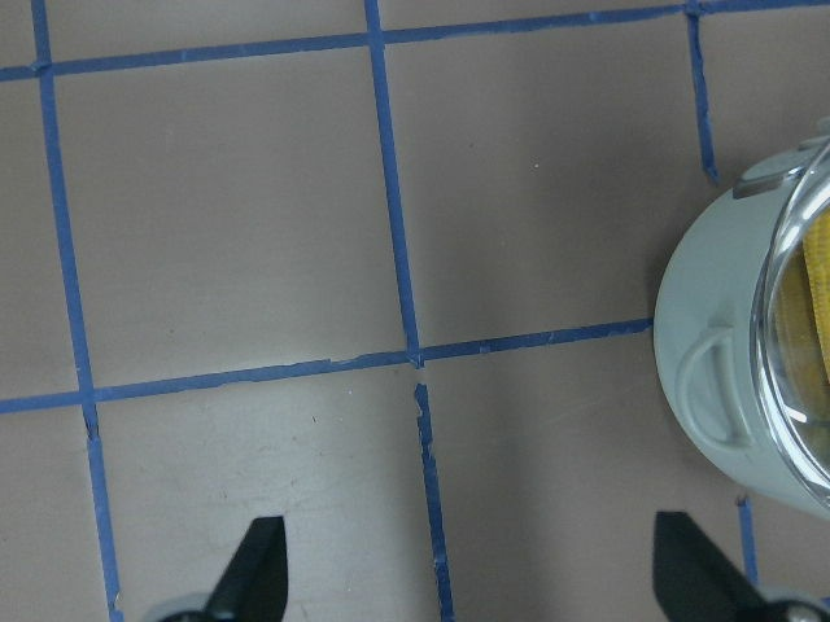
> How far should the fingers shift up or down, in the wrist frame, to be in line with the lid near (791, 311)?
up 1.1 inches
> how far ahead along the gripper direction is the lid near (791, 311)
10.9 inches
> If the gripper were to line up with the lid near (791, 311), would it shift left or right?
right
